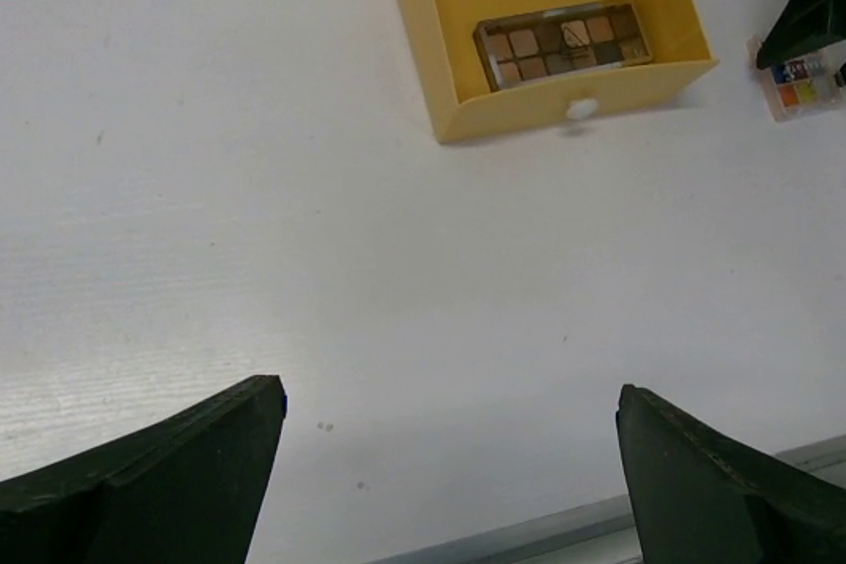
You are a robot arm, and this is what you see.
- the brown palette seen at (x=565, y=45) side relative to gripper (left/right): right
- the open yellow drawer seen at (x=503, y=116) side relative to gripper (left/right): right
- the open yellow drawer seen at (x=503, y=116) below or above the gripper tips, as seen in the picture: above
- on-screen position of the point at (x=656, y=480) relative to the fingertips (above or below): below
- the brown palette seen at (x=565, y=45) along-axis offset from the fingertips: 13.8 inches
